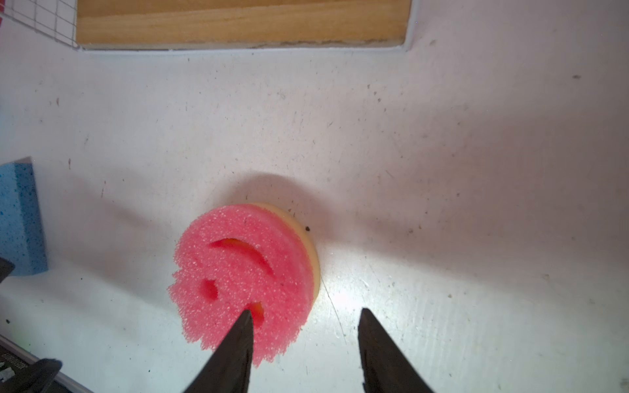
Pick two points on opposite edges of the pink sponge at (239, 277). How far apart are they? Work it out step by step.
Real span ≈ 10.4 cm
Opposite edges: (174, 257), (313, 301)
Span in pixels = √((313 - 174)² + (301 - 257)²) = 146 px
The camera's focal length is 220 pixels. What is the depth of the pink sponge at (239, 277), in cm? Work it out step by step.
Depth = focal length × real span / span in pixels = 220 × 10.4 / 146 = 15.7 cm
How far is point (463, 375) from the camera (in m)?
0.142
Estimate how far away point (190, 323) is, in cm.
16.0
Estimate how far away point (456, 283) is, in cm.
14.0
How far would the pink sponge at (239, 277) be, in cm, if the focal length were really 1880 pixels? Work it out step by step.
Depth = focal length × real span / span in pixels = 1880 × 10.4 / 146 = 133.9 cm
